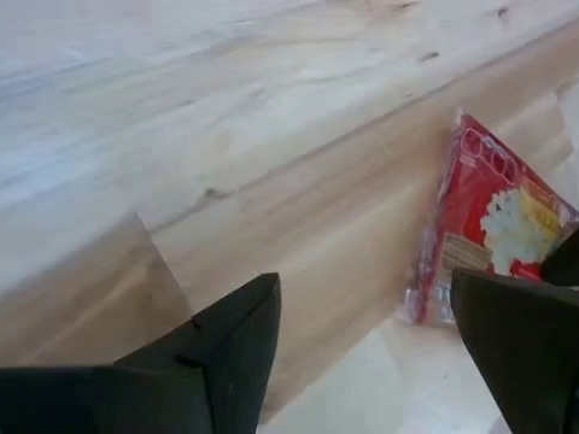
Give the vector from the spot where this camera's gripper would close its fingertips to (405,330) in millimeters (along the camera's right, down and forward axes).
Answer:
(30, 30, 60)

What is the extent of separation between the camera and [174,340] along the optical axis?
2.86 inches

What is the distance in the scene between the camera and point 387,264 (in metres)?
0.166

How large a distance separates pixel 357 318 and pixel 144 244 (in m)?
0.086

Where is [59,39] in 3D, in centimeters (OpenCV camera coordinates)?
(-6.5, -5.1, 11.8)

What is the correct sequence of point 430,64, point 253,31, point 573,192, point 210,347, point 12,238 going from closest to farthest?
point 210,347
point 12,238
point 253,31
point 430,64
point 573,192

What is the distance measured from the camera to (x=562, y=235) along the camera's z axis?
0.705ft

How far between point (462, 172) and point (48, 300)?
0.554 ft

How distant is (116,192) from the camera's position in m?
0.121

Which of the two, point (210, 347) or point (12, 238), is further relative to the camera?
point (12, 238)

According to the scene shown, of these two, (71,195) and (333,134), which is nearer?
(71,195)

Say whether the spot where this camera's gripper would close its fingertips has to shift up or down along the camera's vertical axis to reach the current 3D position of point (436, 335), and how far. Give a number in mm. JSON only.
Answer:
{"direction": "down", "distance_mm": 35}

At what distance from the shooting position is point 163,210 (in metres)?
0.127

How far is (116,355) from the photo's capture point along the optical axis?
0.118 metres

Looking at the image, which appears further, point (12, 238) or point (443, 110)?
point (443, 110)

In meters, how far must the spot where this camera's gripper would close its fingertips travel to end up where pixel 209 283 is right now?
0.053

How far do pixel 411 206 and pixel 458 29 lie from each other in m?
0.105

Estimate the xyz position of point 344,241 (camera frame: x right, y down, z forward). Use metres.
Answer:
(0.022, 0.010, 0.156)

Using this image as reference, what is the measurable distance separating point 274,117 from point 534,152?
0.175 metres

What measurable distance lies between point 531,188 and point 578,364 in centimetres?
18.0

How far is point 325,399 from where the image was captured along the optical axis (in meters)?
0.147

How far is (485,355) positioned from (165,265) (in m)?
0.094

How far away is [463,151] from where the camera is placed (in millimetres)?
182

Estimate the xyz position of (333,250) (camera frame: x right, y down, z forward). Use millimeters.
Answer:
(18, 13, 154)

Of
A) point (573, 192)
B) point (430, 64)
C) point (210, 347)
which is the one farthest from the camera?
point (573, 192)

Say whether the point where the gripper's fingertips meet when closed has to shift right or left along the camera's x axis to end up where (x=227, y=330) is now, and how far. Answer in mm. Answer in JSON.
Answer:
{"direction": "left", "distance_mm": 33}

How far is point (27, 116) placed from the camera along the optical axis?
0.370 ft
